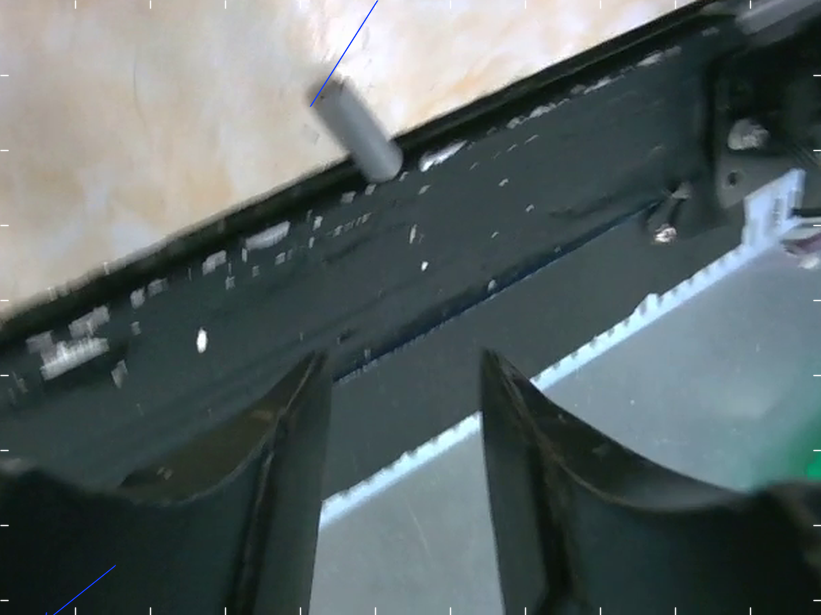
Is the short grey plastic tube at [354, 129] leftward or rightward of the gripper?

left

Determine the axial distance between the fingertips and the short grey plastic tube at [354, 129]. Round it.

about 7 cm

